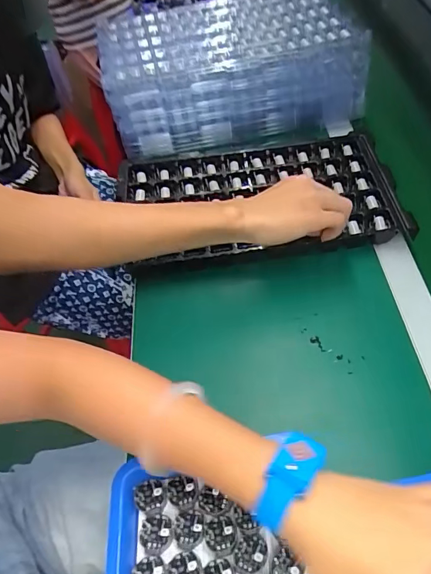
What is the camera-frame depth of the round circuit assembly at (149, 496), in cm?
34.7
